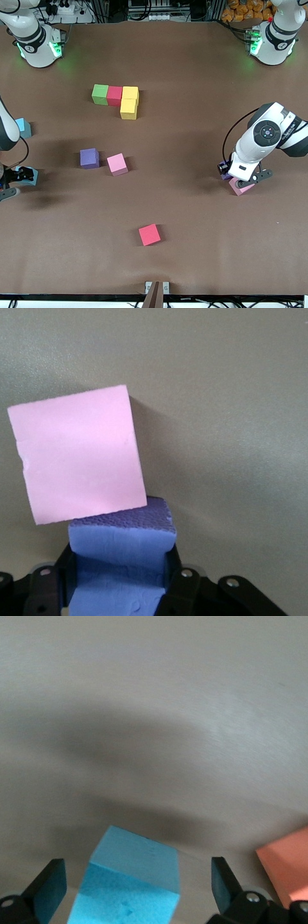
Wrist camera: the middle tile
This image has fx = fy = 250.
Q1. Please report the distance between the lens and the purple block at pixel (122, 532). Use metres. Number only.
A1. 0.132

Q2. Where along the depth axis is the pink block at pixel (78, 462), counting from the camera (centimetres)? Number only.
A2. 12.4

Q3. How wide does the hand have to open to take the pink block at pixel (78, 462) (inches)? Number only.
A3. 2.3

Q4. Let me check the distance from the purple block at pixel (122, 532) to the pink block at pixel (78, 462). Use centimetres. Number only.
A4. 4.4

